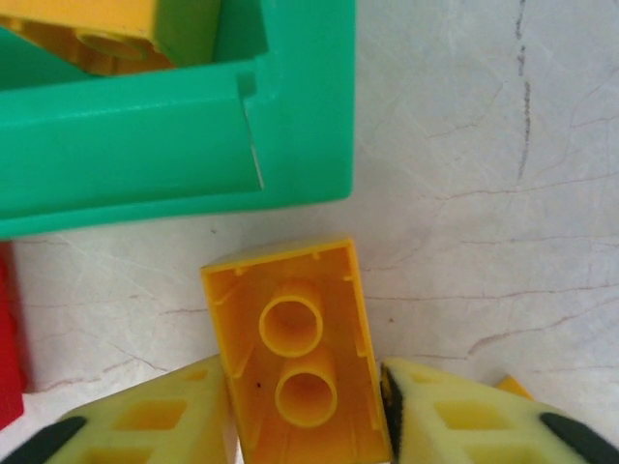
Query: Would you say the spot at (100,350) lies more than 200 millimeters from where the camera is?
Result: no
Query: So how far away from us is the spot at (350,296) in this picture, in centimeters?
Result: Approximately 9 centimeters.
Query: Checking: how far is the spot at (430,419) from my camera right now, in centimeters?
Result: Somewhere near 6 centimeters.
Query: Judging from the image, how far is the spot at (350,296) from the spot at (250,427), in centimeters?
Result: About 4 centimeters.
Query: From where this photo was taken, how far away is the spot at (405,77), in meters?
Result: 0.09 meters.
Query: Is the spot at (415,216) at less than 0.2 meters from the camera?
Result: yes
